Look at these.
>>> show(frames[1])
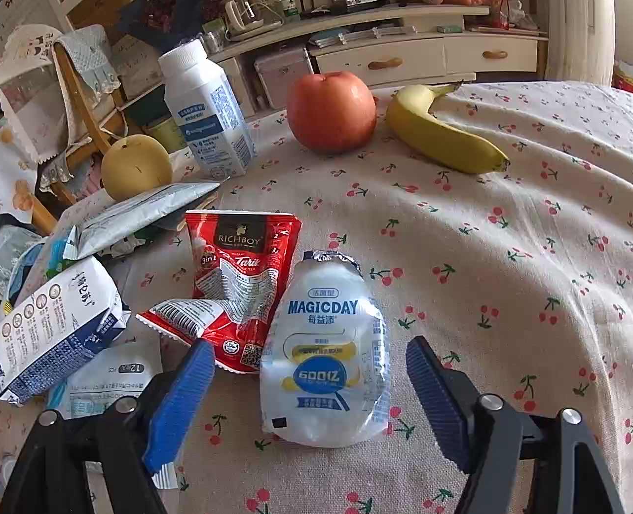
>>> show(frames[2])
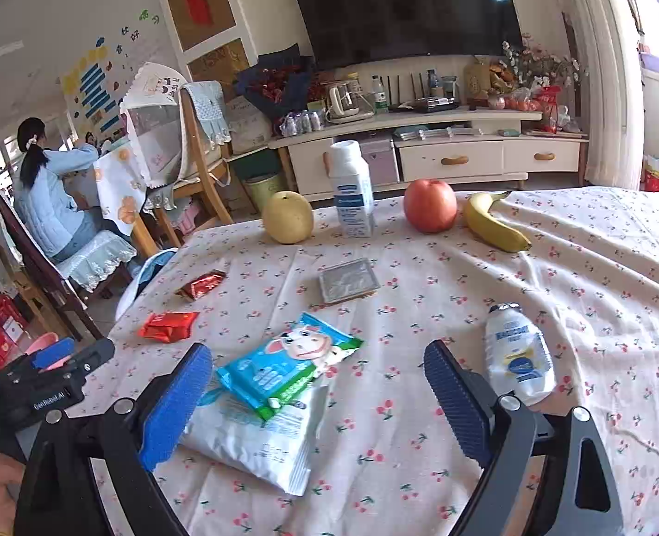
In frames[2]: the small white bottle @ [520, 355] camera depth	18.4 cm
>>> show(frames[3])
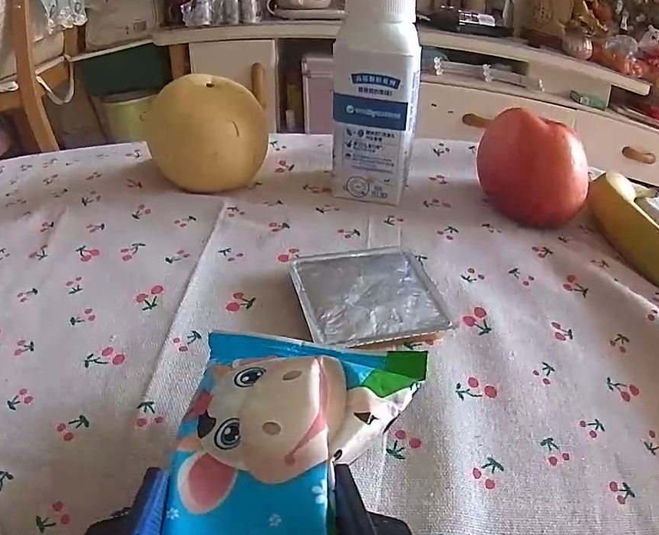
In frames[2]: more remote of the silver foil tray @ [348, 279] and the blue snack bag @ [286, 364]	The silver foil tray
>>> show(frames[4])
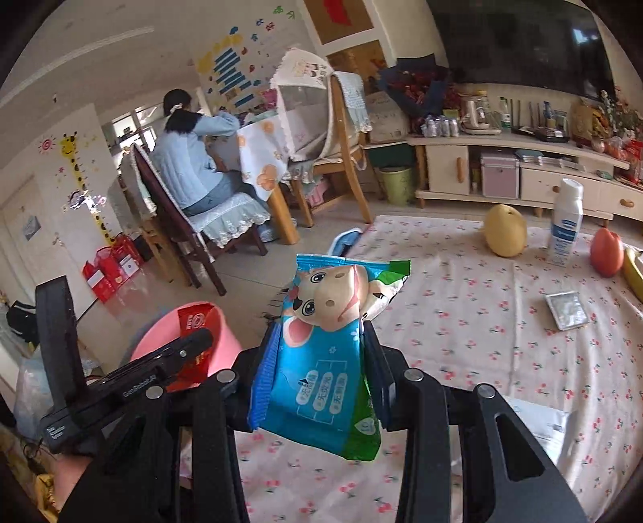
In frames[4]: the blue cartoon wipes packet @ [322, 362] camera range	10.3 cm
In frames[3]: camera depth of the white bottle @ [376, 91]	25.7 cm
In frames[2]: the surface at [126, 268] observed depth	135.4 cm
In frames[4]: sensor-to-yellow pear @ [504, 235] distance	29.8 cm
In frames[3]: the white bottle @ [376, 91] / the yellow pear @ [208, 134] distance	10.2 cm
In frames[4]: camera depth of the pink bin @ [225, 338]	30.4 cm
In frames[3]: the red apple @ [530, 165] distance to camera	26.4 cm
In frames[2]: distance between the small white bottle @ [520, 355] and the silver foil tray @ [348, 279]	20.3 cm
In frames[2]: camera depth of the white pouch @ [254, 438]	18.3 cm
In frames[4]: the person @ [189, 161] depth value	105.3 cm
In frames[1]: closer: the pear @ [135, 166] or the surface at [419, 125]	The surface at [419, 125]
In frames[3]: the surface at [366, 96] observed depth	26.0 cm
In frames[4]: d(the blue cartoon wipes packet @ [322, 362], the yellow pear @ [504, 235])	34.7 cm
